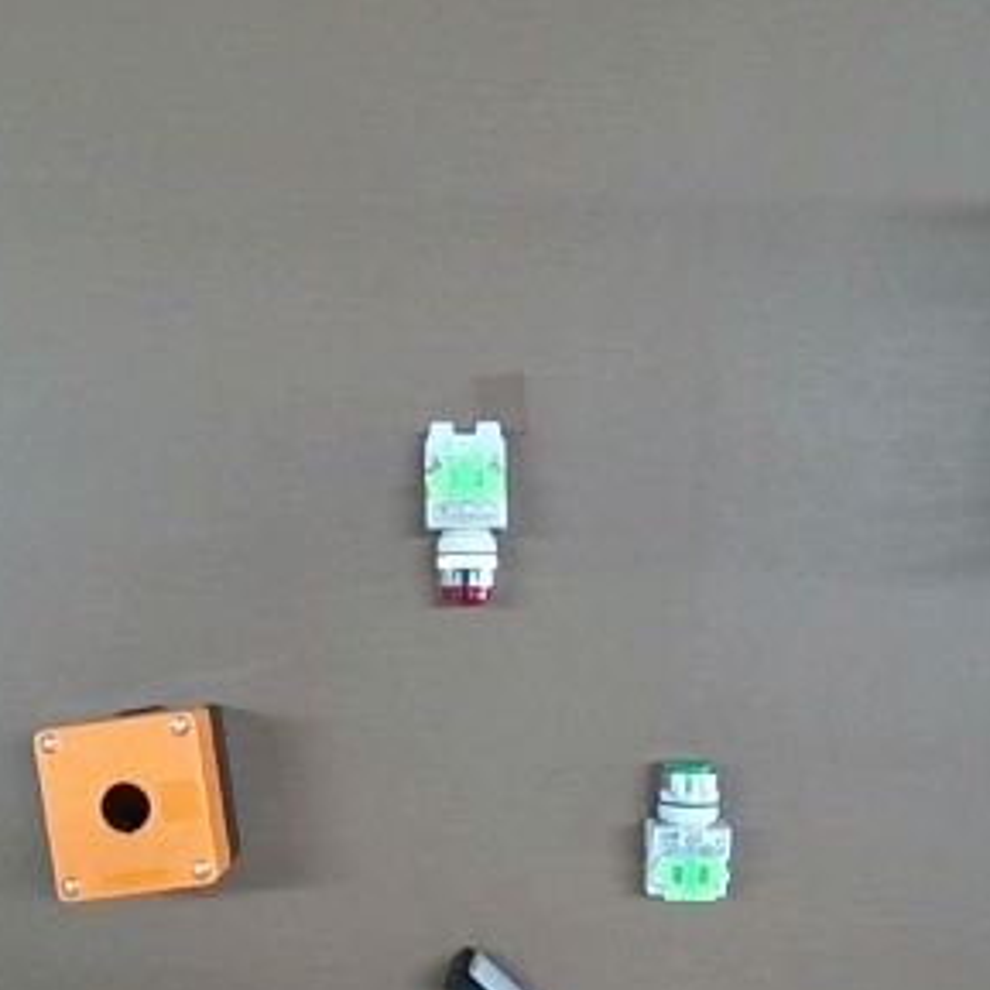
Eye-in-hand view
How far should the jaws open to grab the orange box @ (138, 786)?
Close to 78 millimetres.
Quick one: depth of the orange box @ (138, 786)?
Maybe 578 millimetres.
